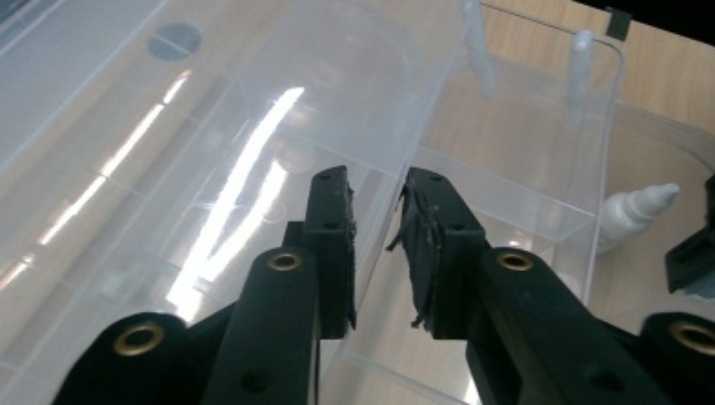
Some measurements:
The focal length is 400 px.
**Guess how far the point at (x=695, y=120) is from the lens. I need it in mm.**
377 mm

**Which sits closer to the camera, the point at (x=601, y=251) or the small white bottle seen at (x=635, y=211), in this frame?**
the small white bottle seen at (x=635, y=211)

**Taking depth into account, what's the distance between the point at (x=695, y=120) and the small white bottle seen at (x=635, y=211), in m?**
0.206 m

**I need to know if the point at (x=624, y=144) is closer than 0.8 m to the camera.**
yes

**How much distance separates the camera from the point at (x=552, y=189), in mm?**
332 mm

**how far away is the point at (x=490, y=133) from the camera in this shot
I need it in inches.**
13.9 in

